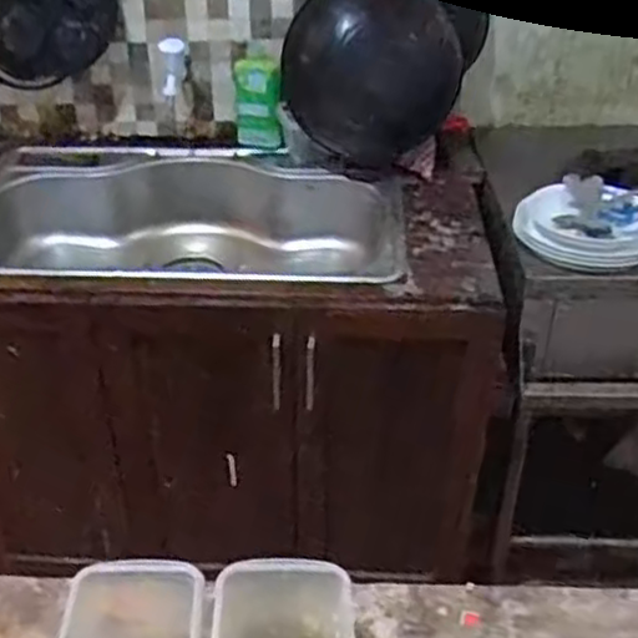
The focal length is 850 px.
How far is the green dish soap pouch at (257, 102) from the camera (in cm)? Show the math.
Endpoints: (256, 43), (260, 147)
Physical size ≈ 21.6 cm
Size in the image = √((260 − 256)² + (147 − 43)²) = 104 px
Distance from the camera = focal length × physical size / size in the image = 850 × 21.6 / 104 = 176.5 cm
